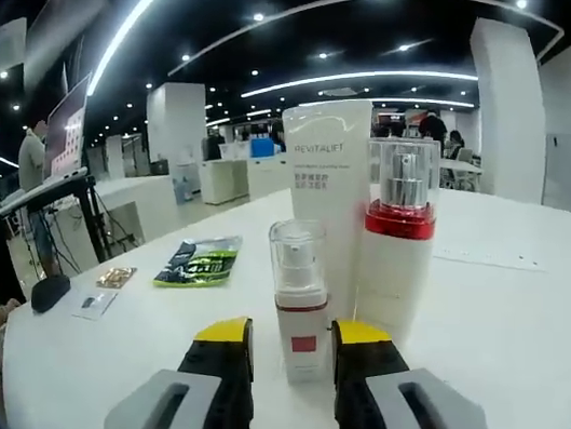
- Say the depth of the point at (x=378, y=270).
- 112 mm
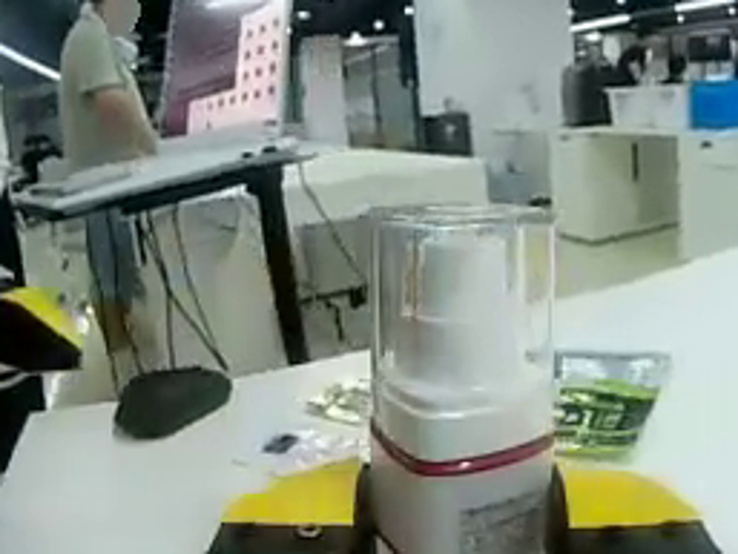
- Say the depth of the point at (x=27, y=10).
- 4628 mm
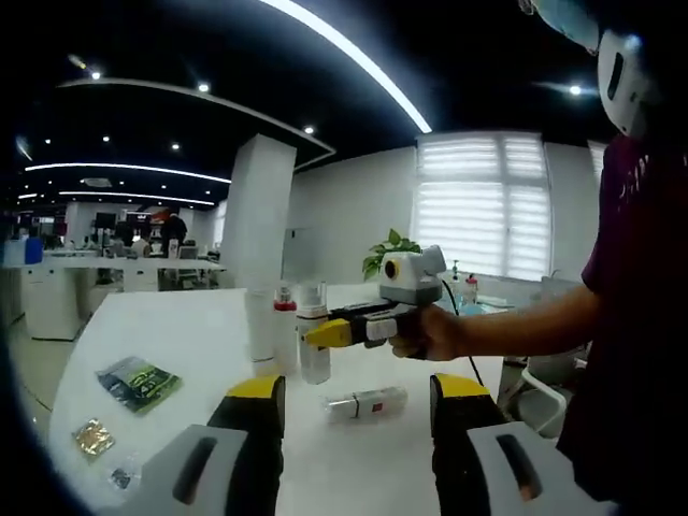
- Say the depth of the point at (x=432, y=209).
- 2534 mm
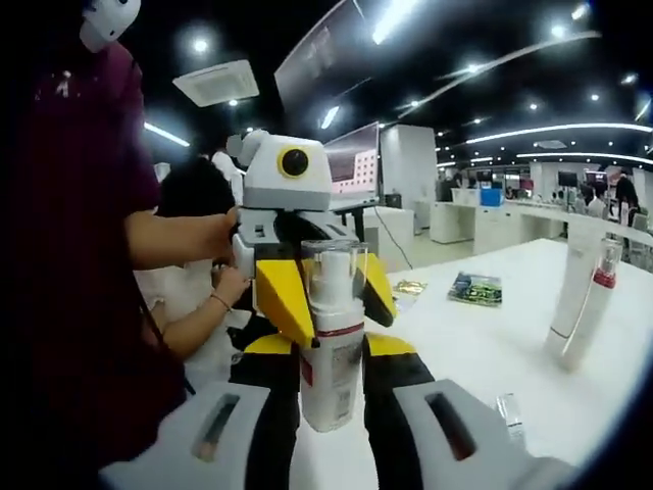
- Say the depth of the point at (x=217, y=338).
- 533 mm
